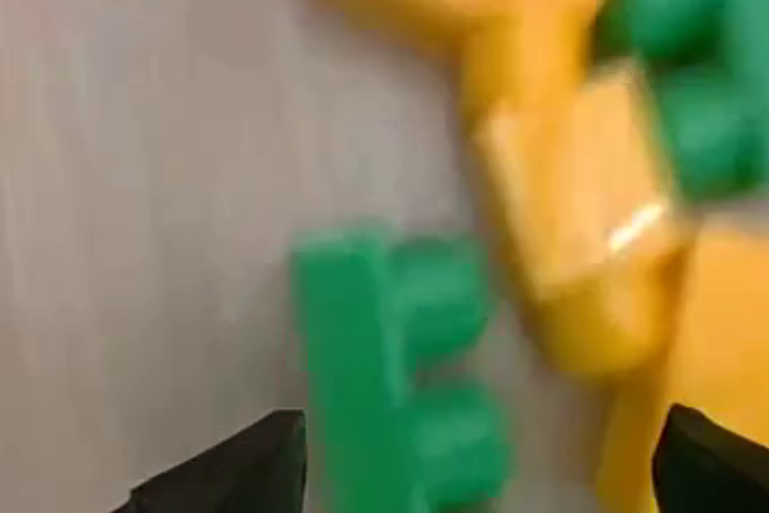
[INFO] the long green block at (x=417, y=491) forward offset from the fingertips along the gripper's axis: 3.4 centimetres
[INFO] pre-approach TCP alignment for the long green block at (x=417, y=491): left: 1.1 centimetres; down: 3.4 centimetres
